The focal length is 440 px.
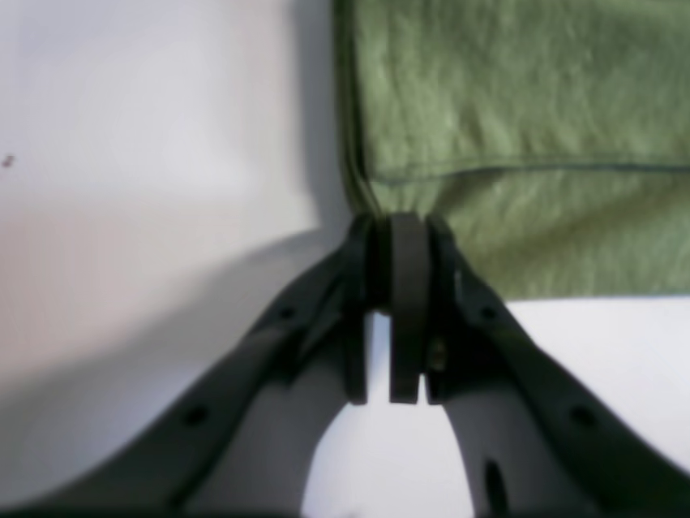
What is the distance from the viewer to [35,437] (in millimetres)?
115

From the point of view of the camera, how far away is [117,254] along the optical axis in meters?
0.118

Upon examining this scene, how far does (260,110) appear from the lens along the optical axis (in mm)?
121

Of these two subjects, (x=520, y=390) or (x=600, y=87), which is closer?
(x=520, y=390)

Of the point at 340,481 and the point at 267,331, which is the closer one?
the point at 267,331

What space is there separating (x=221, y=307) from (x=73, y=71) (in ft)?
0.230

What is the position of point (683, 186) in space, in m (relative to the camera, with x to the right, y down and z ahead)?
(0.098, -0.021, 0.118)

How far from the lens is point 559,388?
0.205 feet

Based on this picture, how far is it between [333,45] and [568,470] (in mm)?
114

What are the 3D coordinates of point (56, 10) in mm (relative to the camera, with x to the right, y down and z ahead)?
(-72, -63, 121)

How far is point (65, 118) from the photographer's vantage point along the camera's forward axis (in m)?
0.120

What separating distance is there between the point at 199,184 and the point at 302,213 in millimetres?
27

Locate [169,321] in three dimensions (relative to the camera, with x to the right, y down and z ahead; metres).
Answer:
(-0.044, 0.016, 0.117)

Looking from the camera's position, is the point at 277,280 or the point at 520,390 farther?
the point at 277,280

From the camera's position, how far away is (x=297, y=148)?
0.398 feet

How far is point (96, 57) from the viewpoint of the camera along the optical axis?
121 millimetres

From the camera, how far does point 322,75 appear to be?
0.123 m

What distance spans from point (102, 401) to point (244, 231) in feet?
0.179

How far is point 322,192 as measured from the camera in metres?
0.121

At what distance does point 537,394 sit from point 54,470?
0.383 feet

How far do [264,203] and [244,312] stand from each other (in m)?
0.029
